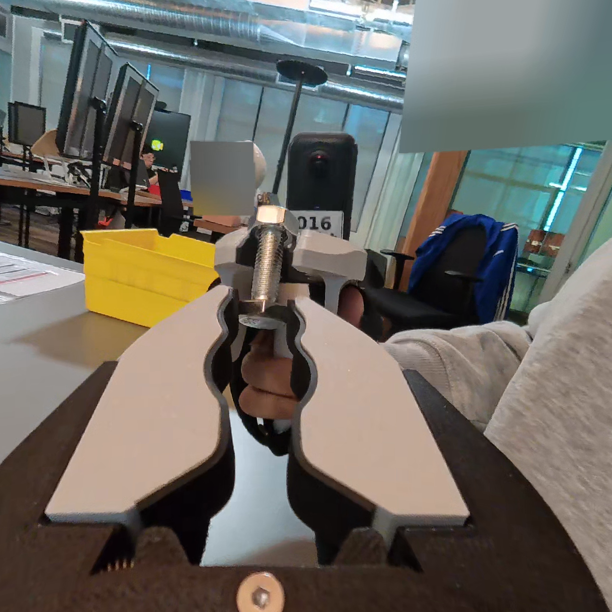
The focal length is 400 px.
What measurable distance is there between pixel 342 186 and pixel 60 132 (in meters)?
1.035

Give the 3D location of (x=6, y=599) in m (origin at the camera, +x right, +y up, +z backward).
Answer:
(-0.040, -0.039, -0.048)

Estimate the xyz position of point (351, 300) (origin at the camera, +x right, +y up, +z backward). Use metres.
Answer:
(0.021, 0.002, -0.209)

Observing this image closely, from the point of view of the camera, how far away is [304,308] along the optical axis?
0.381 ft

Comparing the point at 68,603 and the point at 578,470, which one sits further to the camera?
the point at 578,470

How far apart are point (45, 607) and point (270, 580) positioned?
28 mm

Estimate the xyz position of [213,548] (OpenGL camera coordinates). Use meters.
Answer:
(-0.054, -0.138, -0.216)

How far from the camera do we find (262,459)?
0.308m

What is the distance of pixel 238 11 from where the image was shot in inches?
186.86

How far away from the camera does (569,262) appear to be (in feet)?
12.701

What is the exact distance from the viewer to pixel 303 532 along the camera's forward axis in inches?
9.73

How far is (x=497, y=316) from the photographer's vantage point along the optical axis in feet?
7.582

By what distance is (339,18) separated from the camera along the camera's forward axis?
14.044ft

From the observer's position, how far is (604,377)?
197 mm

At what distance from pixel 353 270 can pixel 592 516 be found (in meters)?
0.144

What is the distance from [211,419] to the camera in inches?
3.06

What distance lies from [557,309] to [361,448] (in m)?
0.218

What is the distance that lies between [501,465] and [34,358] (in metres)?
0.412

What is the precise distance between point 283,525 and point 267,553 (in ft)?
0.088
